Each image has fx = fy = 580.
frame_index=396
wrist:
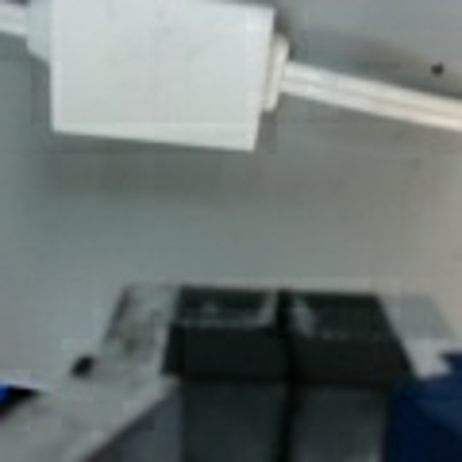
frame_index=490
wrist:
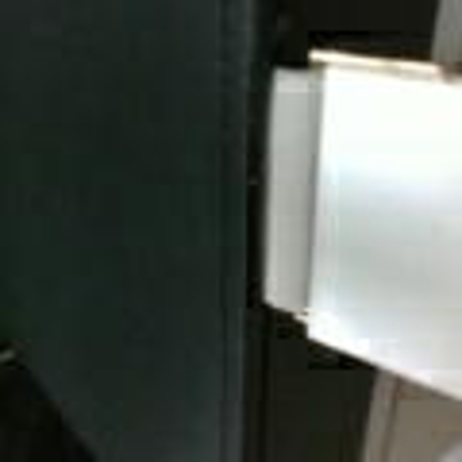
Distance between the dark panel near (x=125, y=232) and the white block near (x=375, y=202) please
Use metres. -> They're about 0.067 metres apart.
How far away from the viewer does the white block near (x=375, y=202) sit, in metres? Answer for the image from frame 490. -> 0.081 metres or so.
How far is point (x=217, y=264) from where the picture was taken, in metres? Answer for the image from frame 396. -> The depth is 0.175 metres.
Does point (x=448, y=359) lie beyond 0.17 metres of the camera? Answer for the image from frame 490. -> No
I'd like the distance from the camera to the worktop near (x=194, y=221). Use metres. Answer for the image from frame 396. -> I'd say 0.168 metres.
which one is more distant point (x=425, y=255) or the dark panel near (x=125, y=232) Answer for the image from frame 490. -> That would be the dark panel near (x=125, y=232).
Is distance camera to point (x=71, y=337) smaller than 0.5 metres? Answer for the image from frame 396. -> Yes
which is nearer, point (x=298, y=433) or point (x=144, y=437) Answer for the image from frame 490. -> I'd say point (x=298, y=433).
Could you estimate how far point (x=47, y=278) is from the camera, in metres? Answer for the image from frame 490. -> Maybe 0.183 metres.
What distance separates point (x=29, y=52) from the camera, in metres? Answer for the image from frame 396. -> Estimated at 0.147 metres.
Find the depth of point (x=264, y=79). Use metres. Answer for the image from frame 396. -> Point (x=264, y=79) sits about 0.129 metres away.
